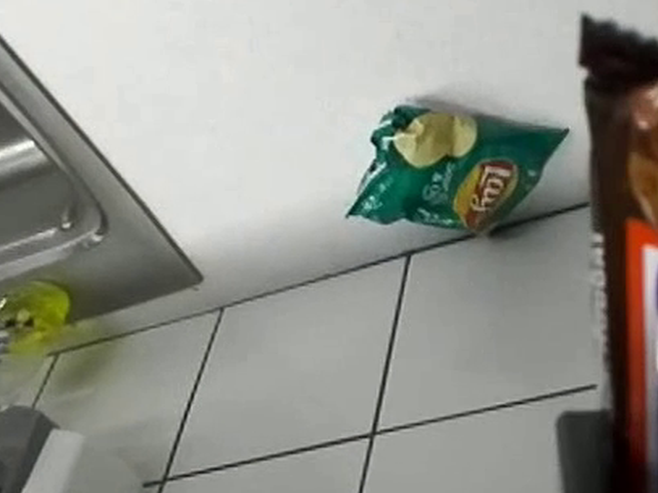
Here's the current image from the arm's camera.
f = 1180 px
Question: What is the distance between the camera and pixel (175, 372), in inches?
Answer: ~43.3 inches

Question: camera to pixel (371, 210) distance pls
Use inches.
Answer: ~37.3 inches

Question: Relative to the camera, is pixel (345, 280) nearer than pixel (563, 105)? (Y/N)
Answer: N

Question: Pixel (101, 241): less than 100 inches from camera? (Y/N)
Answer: Y

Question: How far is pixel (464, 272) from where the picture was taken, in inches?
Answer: ~39.3 inches

